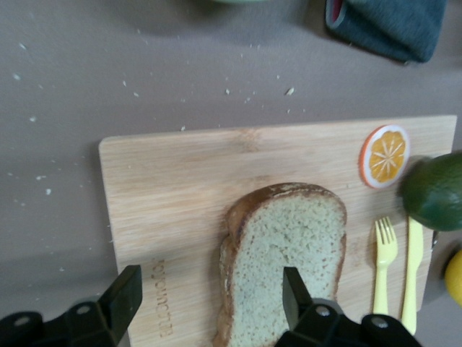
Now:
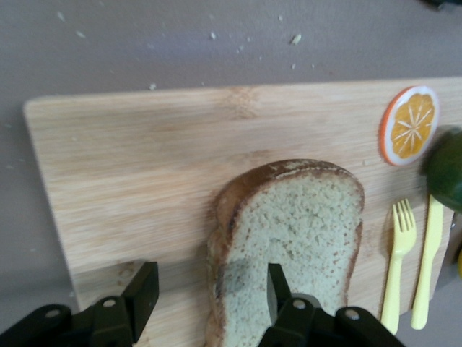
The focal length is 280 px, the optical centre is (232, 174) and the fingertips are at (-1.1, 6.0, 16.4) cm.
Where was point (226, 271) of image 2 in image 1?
[235, 269]
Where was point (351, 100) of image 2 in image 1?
[334, 137]
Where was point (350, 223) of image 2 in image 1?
[335, 234]
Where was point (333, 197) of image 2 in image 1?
[320, 213]
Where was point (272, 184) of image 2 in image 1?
[271, 201]
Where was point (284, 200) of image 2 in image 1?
[280, 214]
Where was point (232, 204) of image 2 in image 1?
[240, 217]
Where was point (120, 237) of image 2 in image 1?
[155, 240]
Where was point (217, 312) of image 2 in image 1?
[227, 303]
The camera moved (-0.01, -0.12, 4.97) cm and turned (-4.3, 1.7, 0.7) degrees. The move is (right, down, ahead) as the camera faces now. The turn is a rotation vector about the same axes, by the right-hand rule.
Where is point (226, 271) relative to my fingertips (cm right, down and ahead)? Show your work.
Match in image 1: (235, 269)
Lens distortion: small
Corrected for the turn = (235, 269) rotated by (4.3, -1.7, -0.7) degrees = (228, 246)
Shift in y = 246 - 271 = -25 px
Pixels from centre = 246 - 174 = 72 px
Depth = (focal length * move down - pixels from centre * move ahead) / shift = (280 * (-0.12) - 72 * 4.97) / (-25) = (-33.6 - 357.84) / (-25) = -391.44 / (-25) = 15.7 cm
Right of the camera = (x - centre x) * depth / focal length = (226 - 232) * 15.7 / 280 = -0.3 cm
Down from the camera = (y - centre y) * depth / focal length = (271 - 174) * 15.7 / 280 = 5.4 cm
Offset = (right, down, depth) - fingertips = (-0.3, 5.4, 15.7) - (-1.1, 6.0, 16.4) = (0.8, -0.6, -0.7) cm
Would the fingertips close on that exact spot? yes
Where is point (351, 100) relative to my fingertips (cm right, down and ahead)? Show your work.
Match in image 1: (334, 137)
Lens distortion: small
Corrected for the turn = (334, 137) rotated by (4.3, -1.7, -0.7) degrees = (325, 115)
Shift in x = 325 - 351 = -26 px
Pixels from centre = 325 - 232 = 93 px
Depth = (focal length * move right - pixels from centre * move ahead) / shift = (280 * (-0.01) - 93 * 4.97) / (-26) = (-2.8 - 462.21) / (-26) = -465.01 / (-26) = 17.9 cm
Right of the camera = (x - centre x) * depth / focal length = (351 - 232) * 17.9 / 280 = 7.6 cm
Down from the camera = (y - centre y) * depth / focal length = (100 - 174) * 17.9 / 280 = -4.7 cm
Offset = (right, down, depth) - fingertips = (7.6, -4.7, 17.9) - (-1.1, 6.0, 16.4) = (8.7, -10.7, 1.5) cm
Would the fingertips close on that exact spot? no
